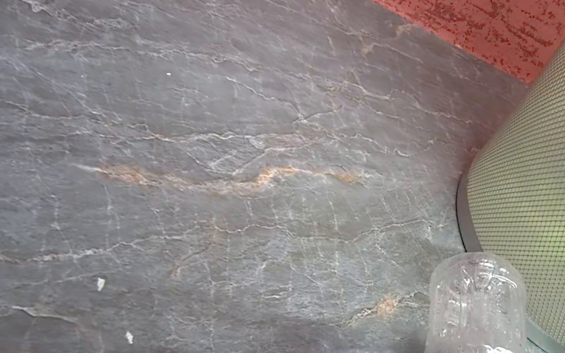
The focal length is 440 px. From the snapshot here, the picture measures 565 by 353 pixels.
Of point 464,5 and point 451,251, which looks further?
point 464,5

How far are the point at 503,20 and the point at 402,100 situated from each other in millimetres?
214

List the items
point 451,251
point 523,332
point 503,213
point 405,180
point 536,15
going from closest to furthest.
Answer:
1. point 523,332
2. point 503,213
3. point 451,251
4. point 405,180
5. point 536,15

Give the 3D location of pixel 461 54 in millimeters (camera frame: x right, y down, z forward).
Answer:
(209, -134, 510)

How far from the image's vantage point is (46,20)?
338 mm

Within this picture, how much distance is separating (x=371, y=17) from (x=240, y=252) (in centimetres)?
31.5

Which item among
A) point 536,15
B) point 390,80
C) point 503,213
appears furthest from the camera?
point 536,15

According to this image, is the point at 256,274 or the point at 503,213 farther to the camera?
the point at 503,213

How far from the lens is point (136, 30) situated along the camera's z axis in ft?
1.18

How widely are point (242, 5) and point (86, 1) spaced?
11.4 centimetres

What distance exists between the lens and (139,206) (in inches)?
10.80

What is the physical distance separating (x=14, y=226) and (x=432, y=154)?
29.1 cm

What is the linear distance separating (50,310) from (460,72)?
0.43 meters

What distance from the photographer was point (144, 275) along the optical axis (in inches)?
9.84

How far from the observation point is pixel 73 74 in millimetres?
318

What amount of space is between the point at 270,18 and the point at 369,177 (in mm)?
162

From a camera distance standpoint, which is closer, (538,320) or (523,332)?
(523,332)

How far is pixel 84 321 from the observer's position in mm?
229

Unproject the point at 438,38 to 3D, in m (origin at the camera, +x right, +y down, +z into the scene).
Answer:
(0.180, -0.148, 0.511)

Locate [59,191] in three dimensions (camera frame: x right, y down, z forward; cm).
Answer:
(-10.7, 1.0, 26.8)

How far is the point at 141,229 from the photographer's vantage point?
0.27 metres

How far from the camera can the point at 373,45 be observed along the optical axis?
457 millimetres

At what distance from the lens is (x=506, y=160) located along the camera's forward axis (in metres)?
0.30
